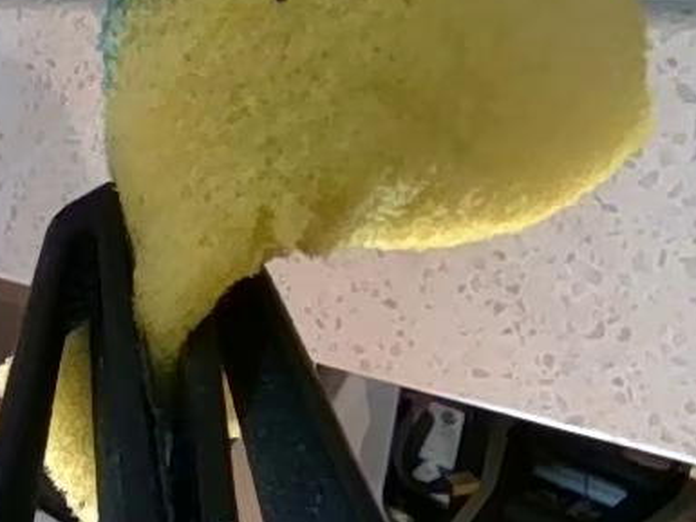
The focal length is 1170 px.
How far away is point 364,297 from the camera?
33.0 cm

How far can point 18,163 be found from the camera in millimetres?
386

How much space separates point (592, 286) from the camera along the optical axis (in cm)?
29.6

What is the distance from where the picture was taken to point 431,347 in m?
0.323

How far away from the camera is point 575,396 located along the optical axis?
0.306 m

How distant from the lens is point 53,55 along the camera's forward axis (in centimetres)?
36.5

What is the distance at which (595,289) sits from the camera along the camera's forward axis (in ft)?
0.970

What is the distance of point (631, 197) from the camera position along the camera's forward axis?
0.285 meters
